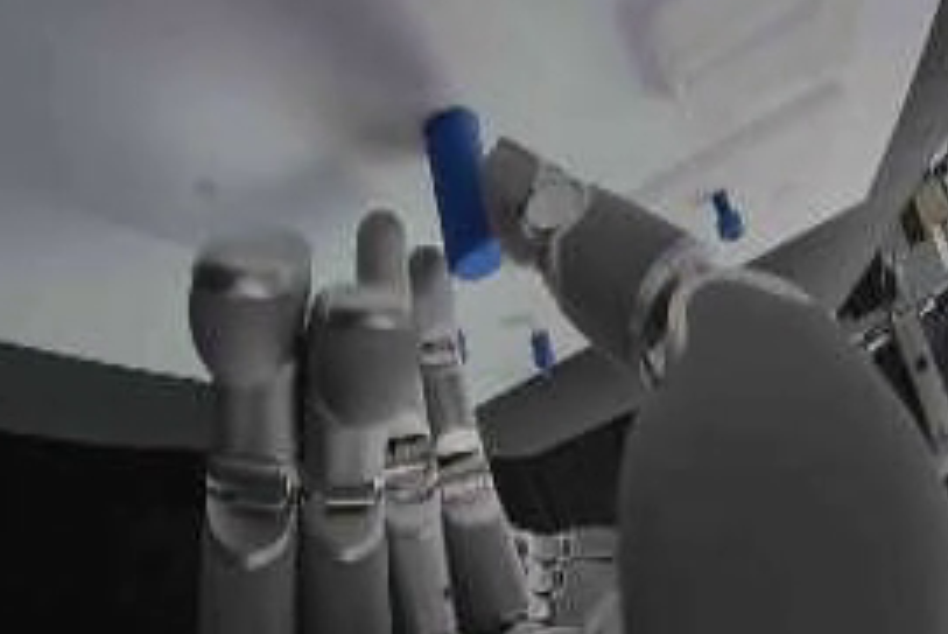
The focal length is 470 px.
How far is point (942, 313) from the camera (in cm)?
108.2
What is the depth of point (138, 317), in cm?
15.0
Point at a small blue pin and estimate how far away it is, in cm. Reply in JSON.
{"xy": [456, 194], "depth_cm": 11.7}
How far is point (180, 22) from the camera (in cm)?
7.6
